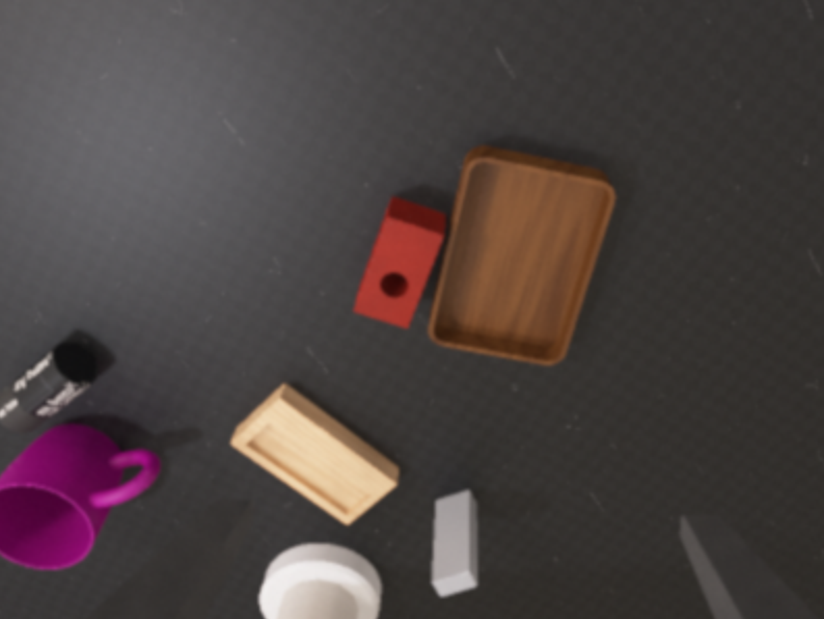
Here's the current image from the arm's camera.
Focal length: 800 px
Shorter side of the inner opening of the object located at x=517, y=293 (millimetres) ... 82
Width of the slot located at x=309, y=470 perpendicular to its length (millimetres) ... 26
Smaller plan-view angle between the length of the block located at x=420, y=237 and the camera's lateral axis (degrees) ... 72
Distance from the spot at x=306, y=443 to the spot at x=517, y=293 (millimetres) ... 178
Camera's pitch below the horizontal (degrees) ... 60
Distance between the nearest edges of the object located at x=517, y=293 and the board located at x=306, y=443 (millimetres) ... 105
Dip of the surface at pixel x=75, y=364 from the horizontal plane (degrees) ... 90
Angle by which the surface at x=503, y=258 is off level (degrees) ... 0
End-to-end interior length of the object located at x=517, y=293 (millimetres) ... 121
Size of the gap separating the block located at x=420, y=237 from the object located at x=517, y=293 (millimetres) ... 4
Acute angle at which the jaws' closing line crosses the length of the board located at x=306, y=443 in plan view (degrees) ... 43
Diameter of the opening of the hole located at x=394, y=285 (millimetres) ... 17
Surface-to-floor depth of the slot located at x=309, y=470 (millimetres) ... 6
